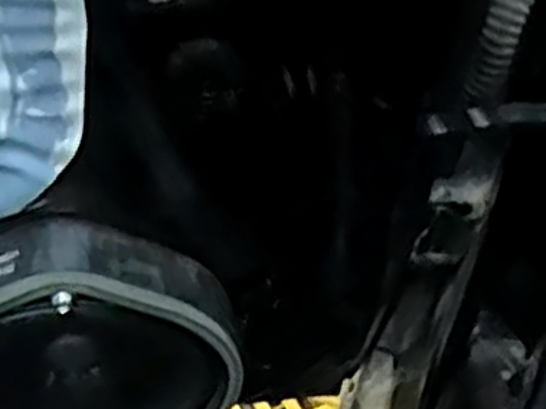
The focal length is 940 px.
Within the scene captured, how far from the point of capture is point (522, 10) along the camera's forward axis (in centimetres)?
49.0

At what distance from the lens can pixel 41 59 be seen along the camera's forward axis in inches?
13.77

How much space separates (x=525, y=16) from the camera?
490mm

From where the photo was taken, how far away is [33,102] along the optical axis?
36.2cm

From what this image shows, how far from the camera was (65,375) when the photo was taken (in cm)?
48.7

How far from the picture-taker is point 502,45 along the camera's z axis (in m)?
0.49

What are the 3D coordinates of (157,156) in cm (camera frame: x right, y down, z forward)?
(-5.0, -2.1, 41.1)

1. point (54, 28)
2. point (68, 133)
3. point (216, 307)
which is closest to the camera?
point (54, 28)

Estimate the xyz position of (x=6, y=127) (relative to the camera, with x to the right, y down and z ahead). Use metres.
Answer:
(-0.104, -0.030, 0.368)

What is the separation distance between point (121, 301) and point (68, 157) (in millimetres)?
68

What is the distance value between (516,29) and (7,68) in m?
0.27

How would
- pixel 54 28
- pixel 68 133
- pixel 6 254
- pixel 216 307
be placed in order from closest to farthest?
pixel 54 28 → pixel 68 133 → pixel 6 254 → pixel 216 307

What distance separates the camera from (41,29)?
0.34 metres

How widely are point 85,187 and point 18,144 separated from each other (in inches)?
1.84

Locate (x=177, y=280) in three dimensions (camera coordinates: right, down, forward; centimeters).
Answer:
(-4.4, 3.5, 43.2)

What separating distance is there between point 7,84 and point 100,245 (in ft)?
0.29

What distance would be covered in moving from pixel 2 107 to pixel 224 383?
19.1 centimetres

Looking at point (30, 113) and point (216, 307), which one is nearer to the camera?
point (30, 113)

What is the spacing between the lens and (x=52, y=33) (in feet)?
1.11

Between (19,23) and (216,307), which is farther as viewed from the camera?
(216,307)

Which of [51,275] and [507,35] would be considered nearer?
[51,275]

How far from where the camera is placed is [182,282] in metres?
0.43
